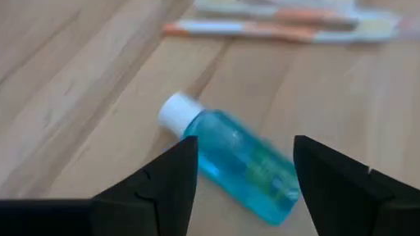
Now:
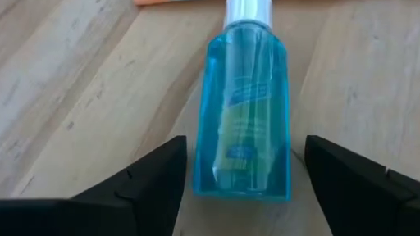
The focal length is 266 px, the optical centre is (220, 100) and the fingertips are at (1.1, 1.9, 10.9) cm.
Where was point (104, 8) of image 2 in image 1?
[138, 31]
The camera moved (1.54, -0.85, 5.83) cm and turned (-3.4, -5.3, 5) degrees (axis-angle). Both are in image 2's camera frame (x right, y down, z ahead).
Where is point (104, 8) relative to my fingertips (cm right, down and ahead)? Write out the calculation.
Same point in image 1: (138, 31)
Lens distortion: small
Corrected for the turn = (138, 31) rotated by (3.4, 5.3, -5) degrees = (157, 22)
Disparity in x = 157 − 104 = 53 px
Pixels from centre = 157 − 220 = -63 px
Depth = (focal length × move right − pixels from centre × move ahead) / disparity = (266 × 1.54 − (-63) × 5.83) / 53 = (409.64 − (-367.29)) / 53 = 776.93 / 53 = 14.7 cm
Right of the camera = (x − centre x) × depth / focal length = (104 − 220) × 14.7 / 266 = -6.4 cm
Down from the camera = (y − centre y) × depth / focal length = (8 − 100) × 14.7 / 266 = -5.1 cm
From the fingertips = (right, down, depth) − fingertips = (-6.4, -5.1, 14.7) − (1.1, 1.9, 10.9) = (-7.5, -7.0, 3.8) cm
Between the fingers? no
